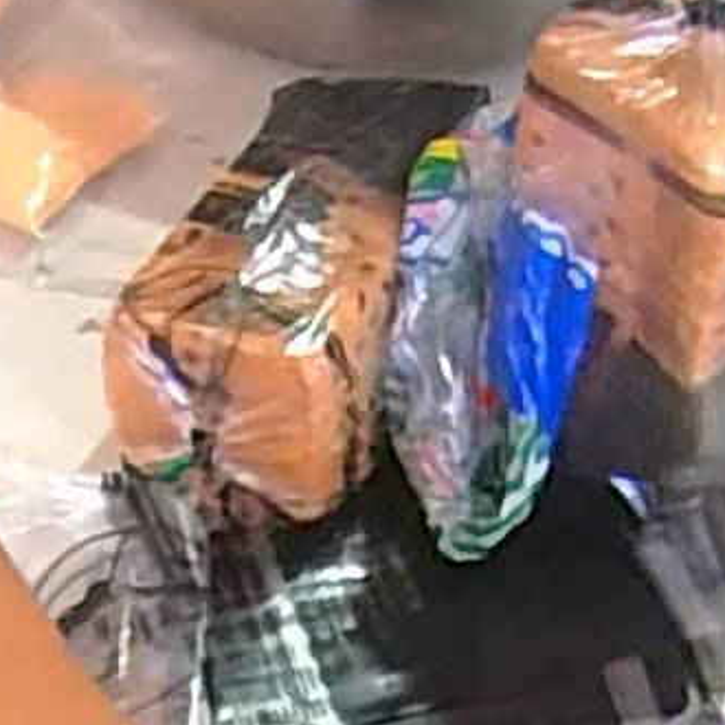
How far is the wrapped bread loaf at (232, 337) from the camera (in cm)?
70.2
